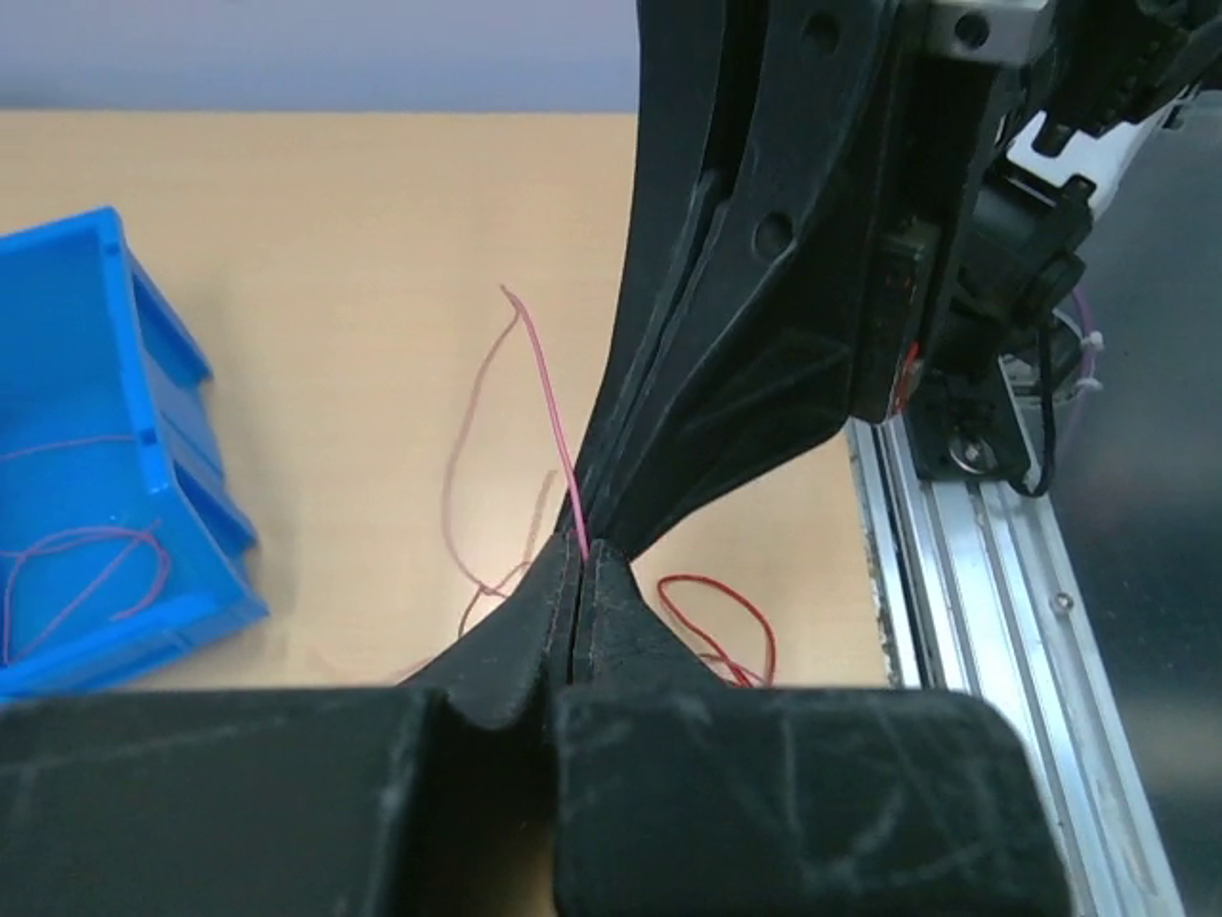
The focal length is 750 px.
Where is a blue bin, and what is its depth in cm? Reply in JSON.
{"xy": [107, 444], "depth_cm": 46.7}
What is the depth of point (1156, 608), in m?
0.42
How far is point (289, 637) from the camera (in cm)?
41.1
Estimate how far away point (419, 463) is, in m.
0.47
